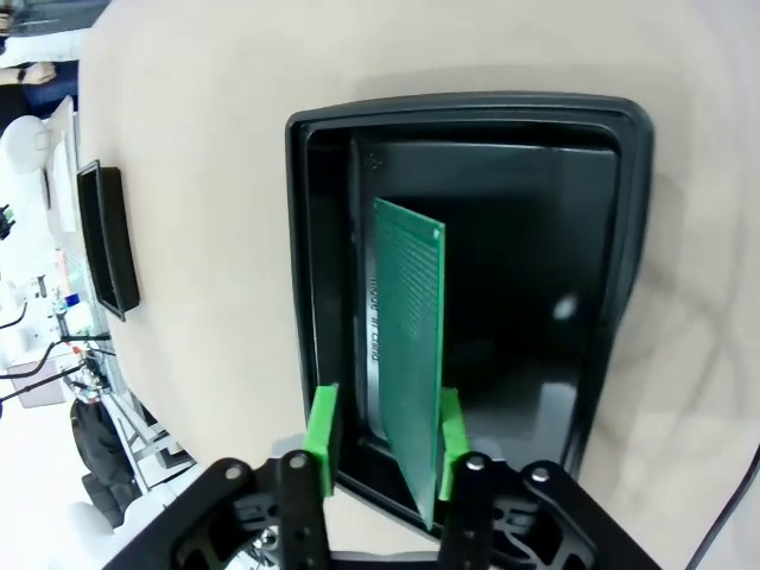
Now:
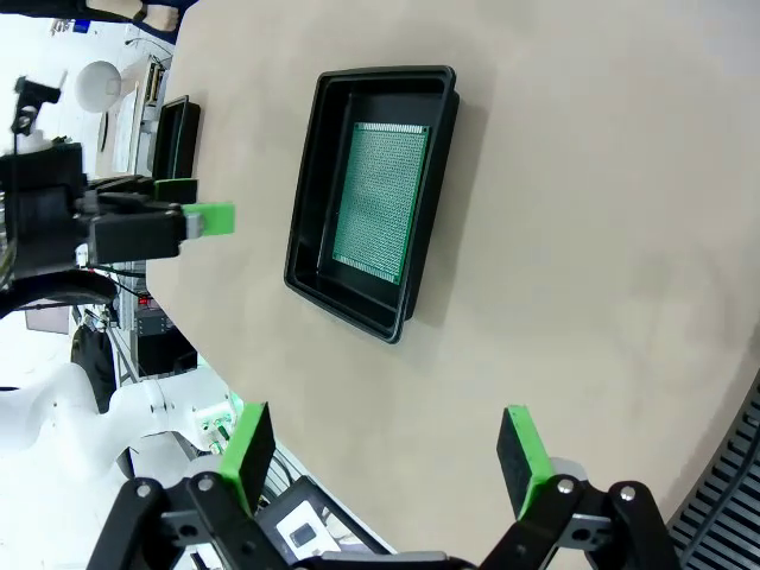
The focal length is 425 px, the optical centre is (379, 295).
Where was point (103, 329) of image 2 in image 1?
[98, 398]
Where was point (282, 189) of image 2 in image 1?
[263, 297]
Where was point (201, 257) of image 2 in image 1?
[176, 367]
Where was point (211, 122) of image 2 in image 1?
[139, 187]
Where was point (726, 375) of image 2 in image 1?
out of view
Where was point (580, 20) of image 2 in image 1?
out of view
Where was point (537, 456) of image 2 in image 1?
on the gripper
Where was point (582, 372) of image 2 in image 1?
out of view
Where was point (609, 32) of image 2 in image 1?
out of view
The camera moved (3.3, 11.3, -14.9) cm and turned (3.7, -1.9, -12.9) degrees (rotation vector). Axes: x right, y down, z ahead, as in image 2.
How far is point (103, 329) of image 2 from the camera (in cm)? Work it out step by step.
Same point in image 1: (98, 398)
Lens distortion: too large to triangulate
Depth ≈ 174.7 cm
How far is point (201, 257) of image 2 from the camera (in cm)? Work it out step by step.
Same point in image 1: (176, 367)
Lens distortion: too large to triangulate
Depth ≈ 58.7 cm
